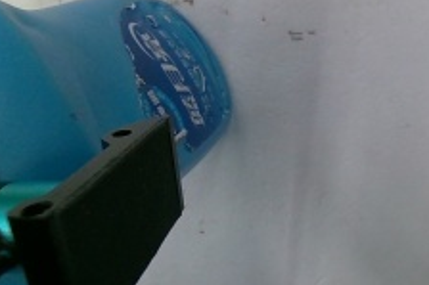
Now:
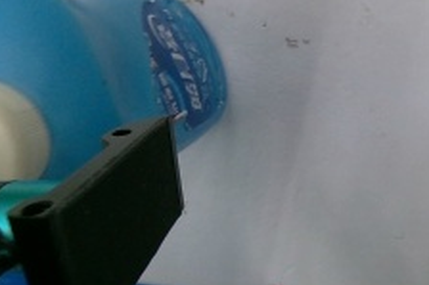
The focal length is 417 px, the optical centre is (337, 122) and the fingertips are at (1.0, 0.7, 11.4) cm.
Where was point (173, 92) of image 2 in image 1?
[167, 110]
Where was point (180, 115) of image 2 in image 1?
[180, 136]
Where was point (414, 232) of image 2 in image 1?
out of view
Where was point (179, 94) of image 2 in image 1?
[175, 111]
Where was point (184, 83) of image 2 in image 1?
[180, 96]
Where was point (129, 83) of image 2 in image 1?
[108, 108]
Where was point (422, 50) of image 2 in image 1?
out of view
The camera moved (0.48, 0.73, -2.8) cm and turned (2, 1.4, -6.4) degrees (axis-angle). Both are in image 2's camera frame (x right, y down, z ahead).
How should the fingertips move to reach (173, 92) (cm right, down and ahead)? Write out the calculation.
In image 1: (167, 110)
Lens distortion: small
Corrected for the turn = (167, 110) rotated by (-2, -1.4, 6.4) degrees = (157, 105)
Disparity in x = 157 - 173 = -16 px
Pixels from centre = 157 - 337 = -180 px
Depth = (focal length * move right - pixels from centre * move ahead) / disparity = (417 * 0.48 - (-180) * (-2.8)) / (-16) = (200.16 - 504) / (-16) = -303.84 / (-16) = 19.0 cm
Right of the camera = (x - centre x) * depth / focal length = (173 - 337) * 19.0 / 417 = -7.5 cm
Down from the camera = (y - centre y) * depth / focal length = (92 - 122) * 19.0 / 417 = -1.4 cm
From the fingertips = (right, down, depth) - fingertips = (-7.5, -1.4, 19.0) - (1.0, 0.7, 11.4) = (-8.5, -2.1, 7.6) cm
Between the fingers? no
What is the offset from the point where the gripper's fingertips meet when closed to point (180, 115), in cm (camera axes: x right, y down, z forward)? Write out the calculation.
In image 1: (180, 136)
Lens distortion: small
Corrected for the turn = (180, 136) rotated by (-2, -1.4, 6.4) degrees = (167, 132)
Disparity in y = 132 - 115 = 17 px
Pixels from centre = 132 - 122 = 10 px
Depth = (focal length * move down - pixels from centre * move ahead) / disparity = (417 * 0.73 - 10 * (-2.8)) / 17 = (304.41 - (-28)) / 17 = 332.41 / 17 = 19.6 cm
Right of the camera = (x - centre x) * depth / focal length = (180 - 337) * 19.6 / 417 = -7.4 cm
Down from the camera = (y - centre y) * depth / focal length = (115 - 122) * 19.6 / 417 = -0.3 cm
From the fingertips = (right, down, depth) - fingertips = (-7.4, -0.3, 19.6) - (1.0, 0.7, 11.4) = (-8.4, -1.0, 8.2) cm
Between the fingers? no
